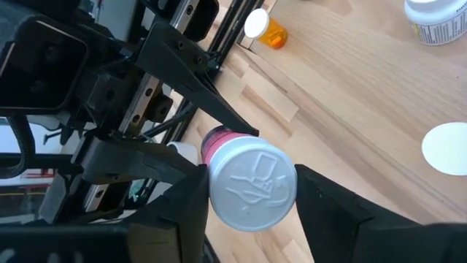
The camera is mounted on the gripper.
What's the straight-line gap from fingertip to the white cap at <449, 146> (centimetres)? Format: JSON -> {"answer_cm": 19.9}
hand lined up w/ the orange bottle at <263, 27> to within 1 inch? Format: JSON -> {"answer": false}
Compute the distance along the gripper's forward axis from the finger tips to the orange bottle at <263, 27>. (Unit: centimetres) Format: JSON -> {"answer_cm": 29.7}
